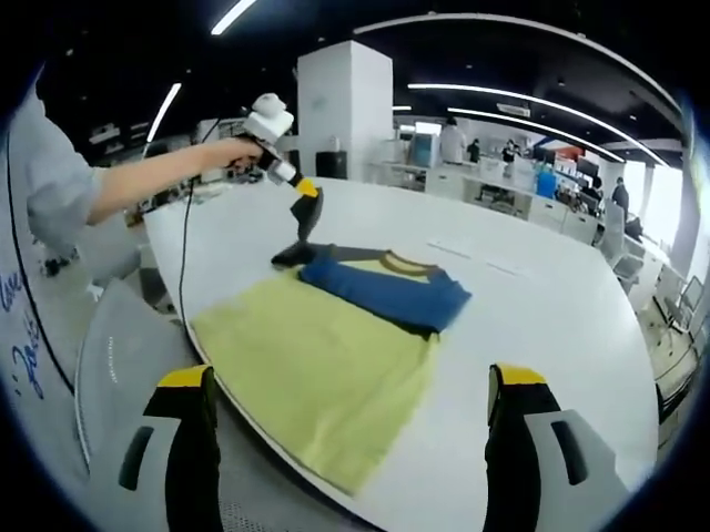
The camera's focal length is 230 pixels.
Which object lies further away from the lens, pixel (239, 410) or pixel (385, 211)?
=> Between pixel (239, 410) and pixel (385, 211), the one lying at greater depth is pixel (385, 211).
How far does the camera sit from pixel (406, 116), in cm?
=> The image puts pixel (406, 116) at a depth of 499.2 cm.
How distant is pixel (463, 338) from pixel (230, 364), in cm?
=> Straight-line distance, pixel (230, 364) to pixel (463, 338): 34.4 cm.
What's the depth to pixel (358, 146), in cm?
=> The distance from the camera to pixel (358, 146) is 275.7 cm.
Of pixel (230, 364) and pixel (463, 338), which lies nearer to the camera?
=> Of pixel (230, 364) and pixel (463, 338), the one in front from the camera's view is pixel (230, 364).
Pixel (433, 415) is how far from the camera, in cm?
=> The range from the camera to pixel (433, 415) is 21.8 cm.
What is the Euclidean distance between pixel (433, 415) and pixel (406, 116), in cm?
=> Pixel (406, 116) lies at a distance from pixel (433, 415) of about 636.9 cm.
